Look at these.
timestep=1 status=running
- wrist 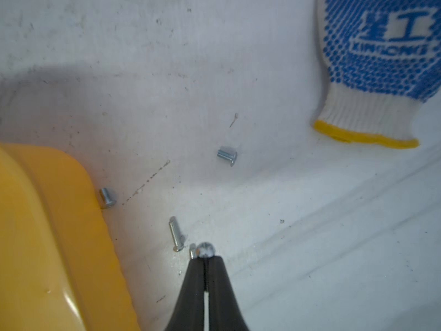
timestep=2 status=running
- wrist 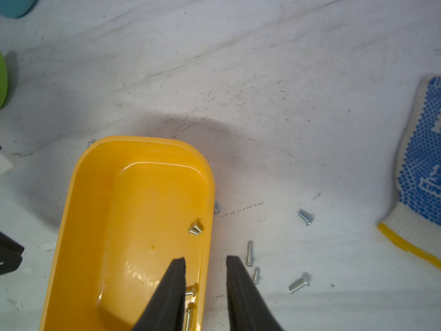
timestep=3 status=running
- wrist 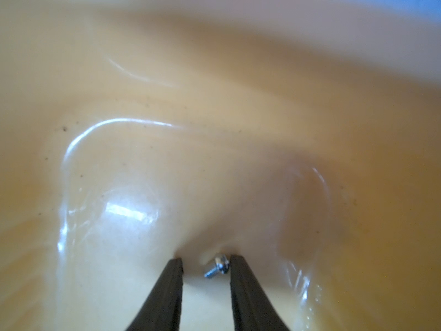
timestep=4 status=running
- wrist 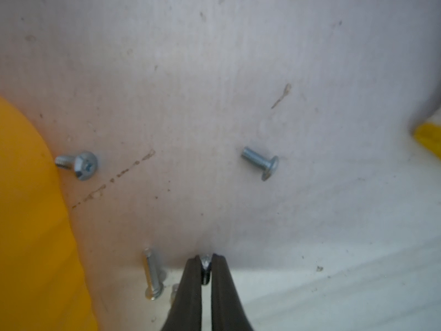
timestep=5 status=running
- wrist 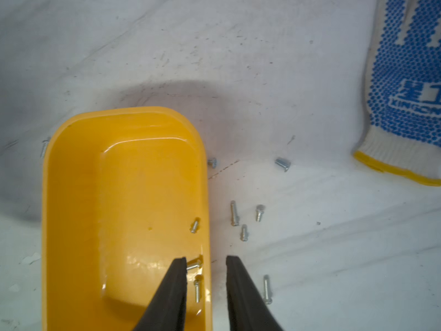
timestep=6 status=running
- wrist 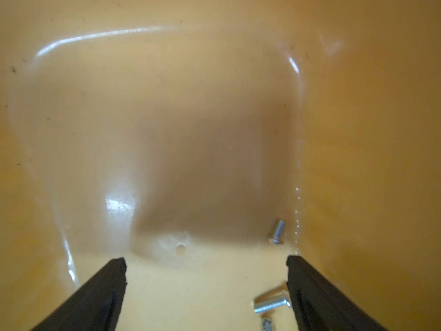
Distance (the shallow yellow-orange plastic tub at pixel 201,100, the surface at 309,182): 7.3 cm
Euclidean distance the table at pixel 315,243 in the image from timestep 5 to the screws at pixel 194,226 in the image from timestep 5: 13.6 cm
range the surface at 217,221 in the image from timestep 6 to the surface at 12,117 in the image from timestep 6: 11.9 cm
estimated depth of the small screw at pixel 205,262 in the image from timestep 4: 9.8 cm
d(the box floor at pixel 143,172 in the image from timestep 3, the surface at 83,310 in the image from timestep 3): 8.9 cm
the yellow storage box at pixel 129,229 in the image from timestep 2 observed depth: 24.7 cm
